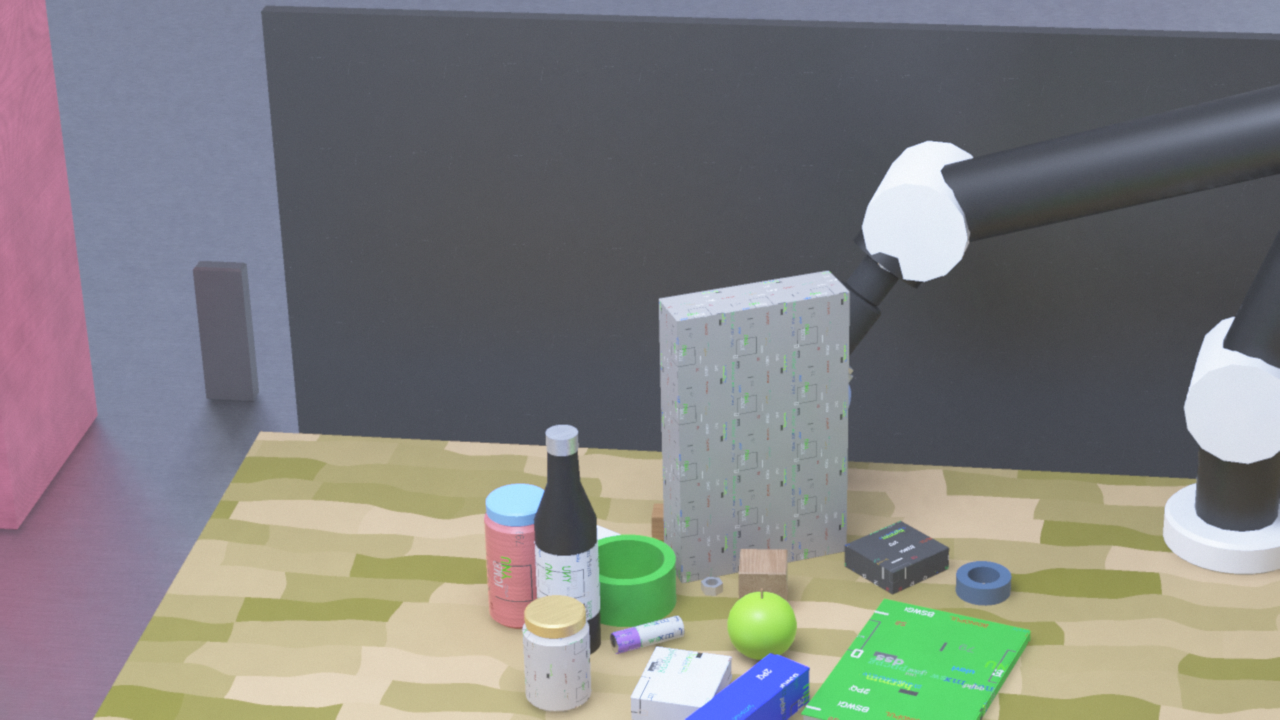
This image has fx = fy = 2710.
Tell me which of the surface at (992, 12) and the box @ (754, 422) is more distant from the lens.
surface at (992, 12)
Range to the surface at (262, 116) in meters?
5.63
Roughly how far is the box @ (754, 422) from the battery @ (647, 634) in the actual scene in meters?
0.24
i need the depth for the battery @ (647, 634)
(in meters)
2.61
Can you measure the jar @ (511, 552) to the surface at (541, 655) in meters?
0.15
